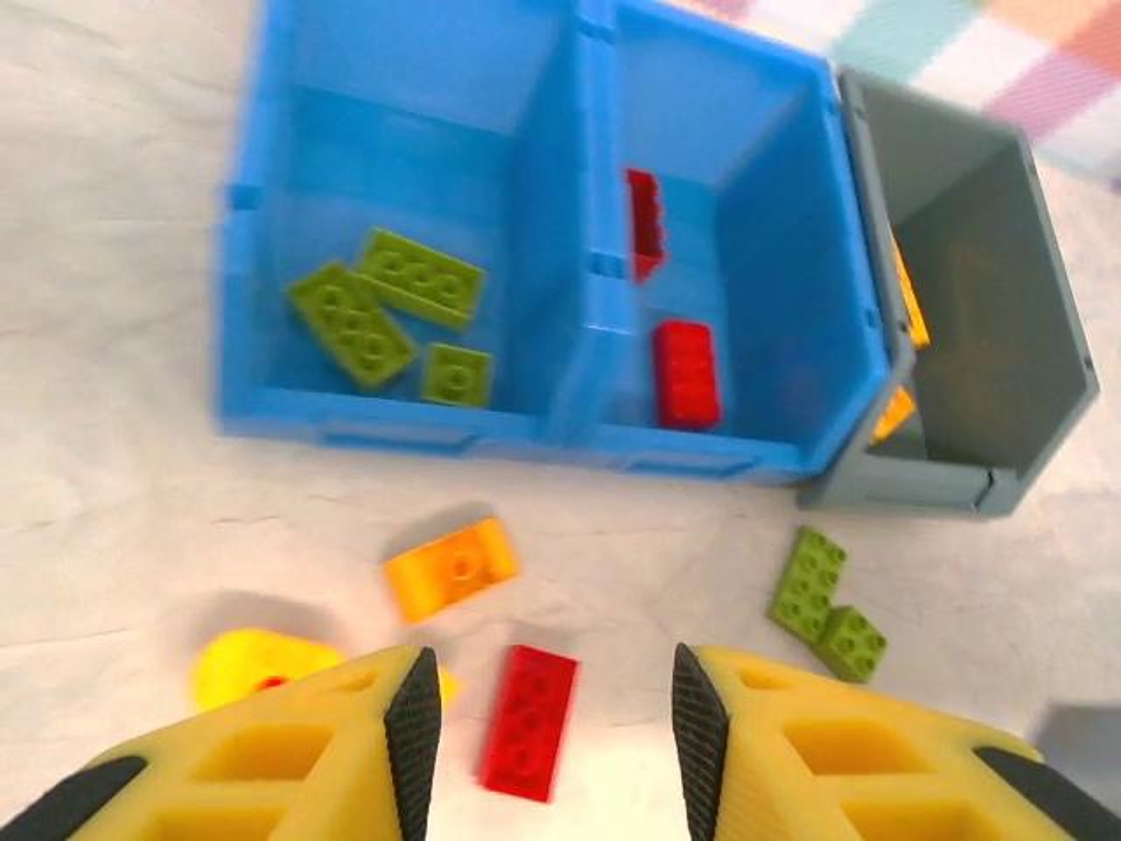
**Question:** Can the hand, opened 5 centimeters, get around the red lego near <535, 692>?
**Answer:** Yes

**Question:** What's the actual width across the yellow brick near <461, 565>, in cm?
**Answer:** 3.0 centimeters

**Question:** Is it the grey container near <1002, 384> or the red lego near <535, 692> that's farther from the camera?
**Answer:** The grey container

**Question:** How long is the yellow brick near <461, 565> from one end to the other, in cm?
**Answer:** 6.0 centimeters

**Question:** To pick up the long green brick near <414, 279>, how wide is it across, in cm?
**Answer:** 3.6 centimeters

